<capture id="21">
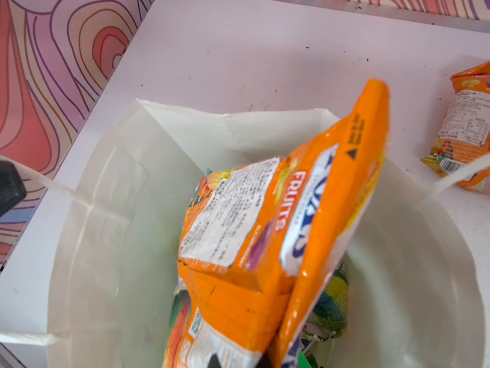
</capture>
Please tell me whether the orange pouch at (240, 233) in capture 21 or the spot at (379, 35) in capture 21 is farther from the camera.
The spot at (379, 35) in capture 21

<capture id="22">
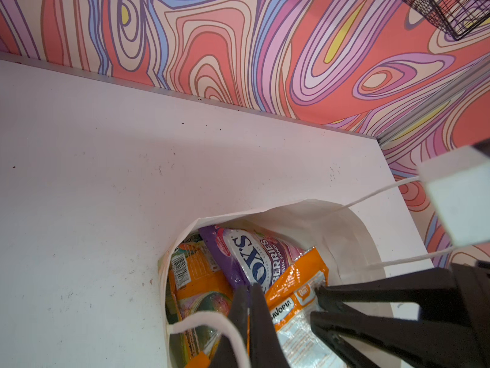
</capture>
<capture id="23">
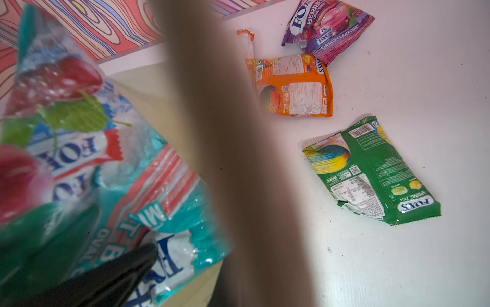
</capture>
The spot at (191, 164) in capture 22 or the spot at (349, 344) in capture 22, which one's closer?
The spot at (349, 344) in capture 22

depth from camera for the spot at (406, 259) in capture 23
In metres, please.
Roughly 0.26 m

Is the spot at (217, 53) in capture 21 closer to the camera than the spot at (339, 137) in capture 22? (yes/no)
Yes

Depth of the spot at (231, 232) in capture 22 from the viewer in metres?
Roughly 0.24 m

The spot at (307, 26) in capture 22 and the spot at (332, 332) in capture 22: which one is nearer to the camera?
The spot at (332, 332) in capture 22

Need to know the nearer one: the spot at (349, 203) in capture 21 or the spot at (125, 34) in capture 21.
The spot at (349, 203) in capture 21

